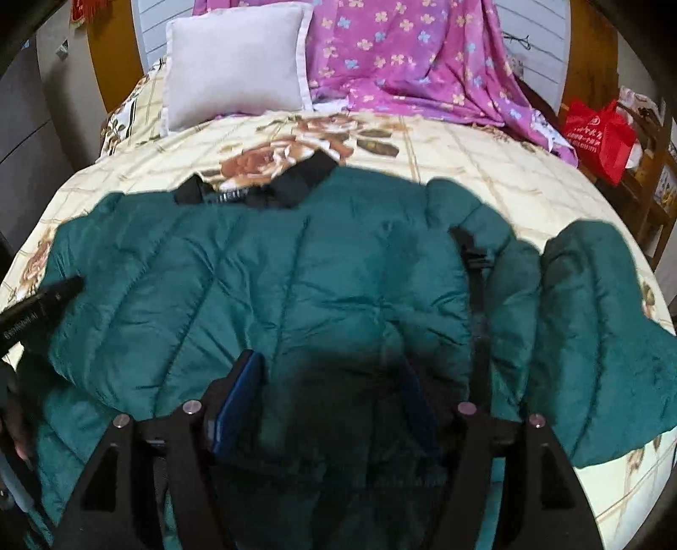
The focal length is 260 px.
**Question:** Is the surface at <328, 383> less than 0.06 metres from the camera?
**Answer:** no

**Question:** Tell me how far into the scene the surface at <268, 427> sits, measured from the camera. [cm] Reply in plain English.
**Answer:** Seen from the camera, the surface at <268, 427> lies at a depth of 9.7 centimetres.

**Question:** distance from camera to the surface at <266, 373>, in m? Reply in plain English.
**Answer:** In camera coordinates, the surface at <266, 373> has a depth of 0.108 metres.

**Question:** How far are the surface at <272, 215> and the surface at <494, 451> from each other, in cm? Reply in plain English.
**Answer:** The Euclidean distance from the surface at <272, 215> to the surface at <494, 451> measures 16.3 centimetres.

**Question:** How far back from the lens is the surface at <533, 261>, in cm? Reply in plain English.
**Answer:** From the viewpoint of this photo, the surface at <533, 261> is 13.4 centimetres away.

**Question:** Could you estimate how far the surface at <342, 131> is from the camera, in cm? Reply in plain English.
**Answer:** Along the camera's viewing axis, the surface at <342, 131> is 35.8 centimetres out.

